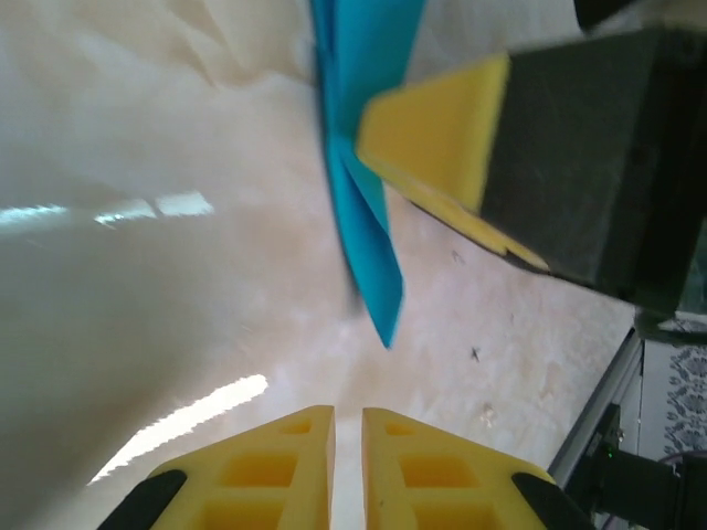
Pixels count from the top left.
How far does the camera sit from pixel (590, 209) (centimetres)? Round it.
About 9 cm.
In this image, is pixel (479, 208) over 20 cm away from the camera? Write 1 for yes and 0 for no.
0
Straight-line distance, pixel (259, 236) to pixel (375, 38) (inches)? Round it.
Roughly 3 in in a straight line.
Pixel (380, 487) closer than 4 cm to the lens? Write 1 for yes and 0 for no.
0
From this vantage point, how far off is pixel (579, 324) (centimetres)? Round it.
Depth: 37 cm.
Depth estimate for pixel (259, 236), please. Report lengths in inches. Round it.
Somewhere near 5 in.
